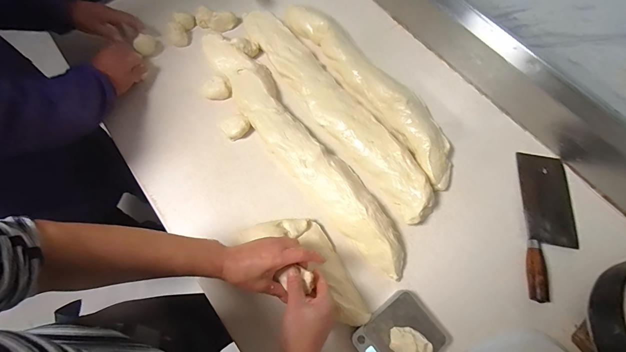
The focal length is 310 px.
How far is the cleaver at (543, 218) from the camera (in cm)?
59.0
